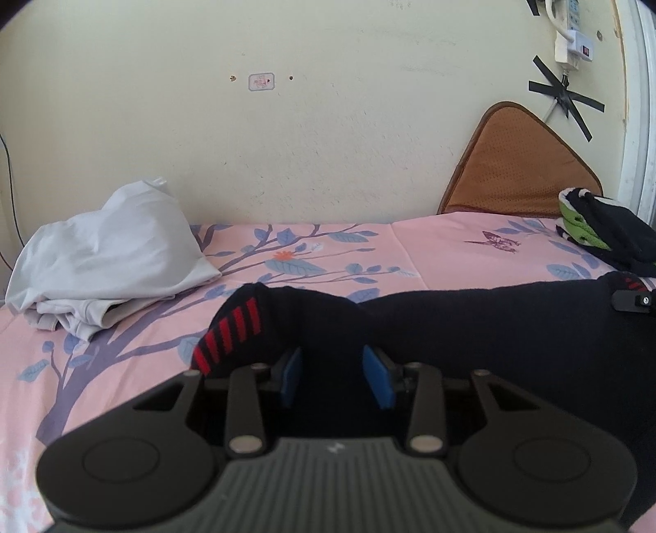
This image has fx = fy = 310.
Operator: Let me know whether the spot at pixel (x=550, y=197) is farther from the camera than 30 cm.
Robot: Yes
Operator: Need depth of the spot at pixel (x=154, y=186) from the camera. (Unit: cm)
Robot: 31.2
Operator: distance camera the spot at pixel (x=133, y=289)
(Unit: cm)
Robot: 23.5
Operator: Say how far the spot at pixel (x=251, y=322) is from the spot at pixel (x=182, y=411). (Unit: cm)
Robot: 8.6
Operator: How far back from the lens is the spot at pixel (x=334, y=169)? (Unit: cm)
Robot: 40.4
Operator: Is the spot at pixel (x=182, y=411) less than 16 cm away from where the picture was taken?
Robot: Yes
